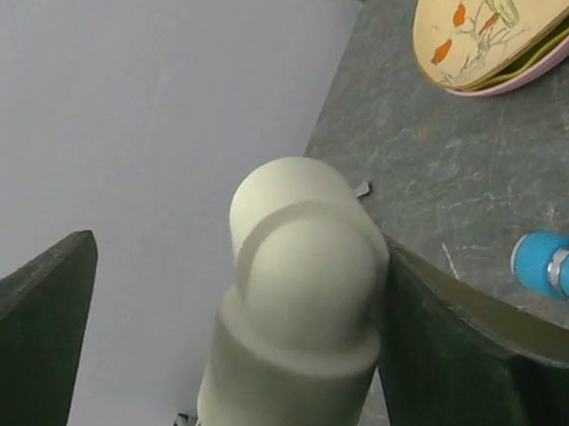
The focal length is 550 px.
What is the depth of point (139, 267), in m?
0.802
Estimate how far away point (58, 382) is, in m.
0.119
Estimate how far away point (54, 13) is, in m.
0.757
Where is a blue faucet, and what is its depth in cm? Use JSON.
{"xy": [552, 264], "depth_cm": 31.6}
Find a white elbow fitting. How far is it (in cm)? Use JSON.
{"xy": [295, 340], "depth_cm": 11.4}
